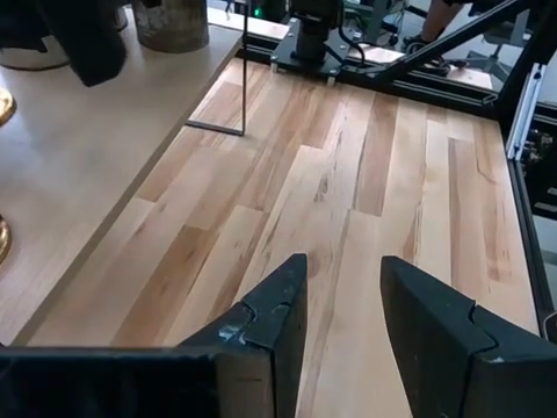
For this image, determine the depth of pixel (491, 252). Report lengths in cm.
Approximately 44.8 centimeters.
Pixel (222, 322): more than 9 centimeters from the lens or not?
No.
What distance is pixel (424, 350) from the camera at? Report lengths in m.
Approximately 0.073 meters.
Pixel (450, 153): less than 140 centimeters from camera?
Yes.
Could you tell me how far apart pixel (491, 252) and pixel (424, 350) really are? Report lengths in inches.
Approximately 17.5 inches.
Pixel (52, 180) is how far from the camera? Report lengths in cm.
Approximately 27.8 centimeters.
